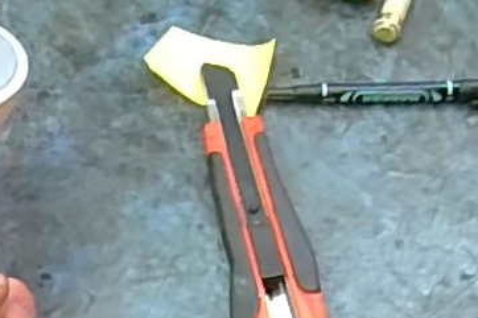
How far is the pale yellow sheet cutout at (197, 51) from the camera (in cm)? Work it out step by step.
Edges: (145, 55), (268, 82)
Physical size ≈ 6.4 cm
Apparent size = √((268 - 145)² + (82 - 55)²) = 126 px
Focal length ≈ 840 px
Depth = focal length × physical size / apparent size = 840 × 6.4 / 126 = 42.7 cm
